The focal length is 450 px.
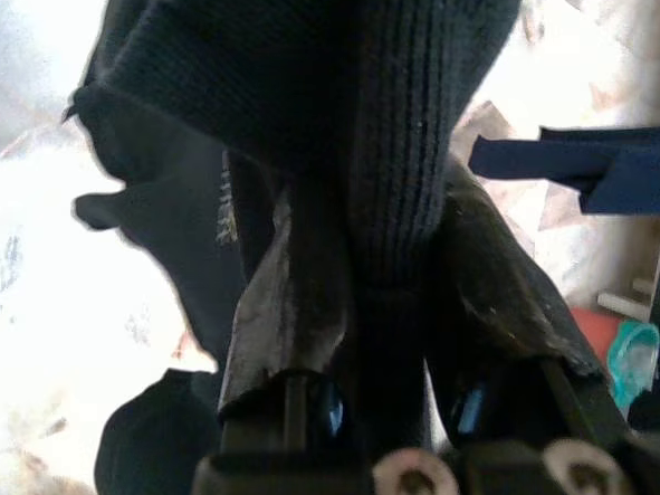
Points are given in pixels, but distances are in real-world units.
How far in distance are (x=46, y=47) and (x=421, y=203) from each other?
81.6cm

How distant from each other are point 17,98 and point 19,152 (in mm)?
80

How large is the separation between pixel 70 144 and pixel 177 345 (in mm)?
418

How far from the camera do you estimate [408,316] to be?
0.07 metres

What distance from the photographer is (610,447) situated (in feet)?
0.22

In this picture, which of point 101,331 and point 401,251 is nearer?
point 401,251

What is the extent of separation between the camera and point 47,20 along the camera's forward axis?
669 millimetres

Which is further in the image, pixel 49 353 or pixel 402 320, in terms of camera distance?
pixel 49 353

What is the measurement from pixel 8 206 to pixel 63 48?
0.26 metres

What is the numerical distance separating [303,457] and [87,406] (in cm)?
94.3

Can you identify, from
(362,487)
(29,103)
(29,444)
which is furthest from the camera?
(29,444)

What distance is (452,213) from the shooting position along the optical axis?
65mm

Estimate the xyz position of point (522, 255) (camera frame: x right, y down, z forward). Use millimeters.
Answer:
(27, 1, 63)

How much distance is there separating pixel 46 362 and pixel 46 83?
47.1 centimetres

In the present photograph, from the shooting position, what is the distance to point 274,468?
6.0 cm

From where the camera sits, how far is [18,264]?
73.3 cm

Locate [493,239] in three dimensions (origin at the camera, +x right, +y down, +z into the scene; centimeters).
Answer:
(2.2, -0.1, 6.2)

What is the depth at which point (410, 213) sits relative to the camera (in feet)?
0.20

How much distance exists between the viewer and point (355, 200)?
62 millimetres

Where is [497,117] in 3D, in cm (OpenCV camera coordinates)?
(42.7, -33.0, 114.4)

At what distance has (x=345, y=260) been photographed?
0.201 ft

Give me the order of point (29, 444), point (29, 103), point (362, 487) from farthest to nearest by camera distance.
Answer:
point (29, 444)
point (29, 103)
point (362, 487)
